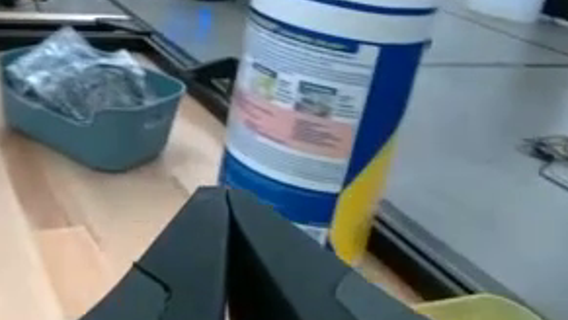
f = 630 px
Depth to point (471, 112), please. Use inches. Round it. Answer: 152
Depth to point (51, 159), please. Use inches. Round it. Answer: 19
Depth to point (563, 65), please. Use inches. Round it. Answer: 210
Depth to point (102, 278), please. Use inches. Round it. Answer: 15
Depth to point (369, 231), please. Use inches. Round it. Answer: 17
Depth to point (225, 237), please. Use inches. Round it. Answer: 3
